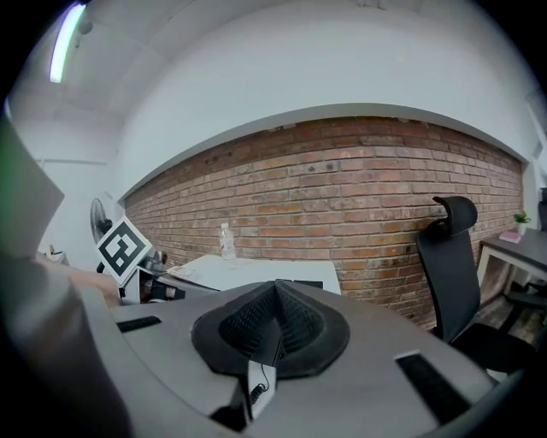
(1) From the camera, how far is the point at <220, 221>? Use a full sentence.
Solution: Seen from the camera, the point at <220, 221> lies at a depth of 77.0 cm.
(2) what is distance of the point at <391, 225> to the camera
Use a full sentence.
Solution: The point at <391, 225> is at a depth of 48.4 cm.
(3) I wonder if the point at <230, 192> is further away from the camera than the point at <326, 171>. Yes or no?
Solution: Yes
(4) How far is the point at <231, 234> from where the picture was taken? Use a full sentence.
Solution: From the viewpoint of this photo, the point at <231, 234> is 59.2 cm away.
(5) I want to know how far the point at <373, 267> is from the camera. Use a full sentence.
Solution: From the viewpoint of this photo, the point at <373, 267> is 52.5 cm away.
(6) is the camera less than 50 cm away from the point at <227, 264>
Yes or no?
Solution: No
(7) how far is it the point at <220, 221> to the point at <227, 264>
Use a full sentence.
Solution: The point at <220, 221> and the point at <227, 264> are 29.4 cm apart.
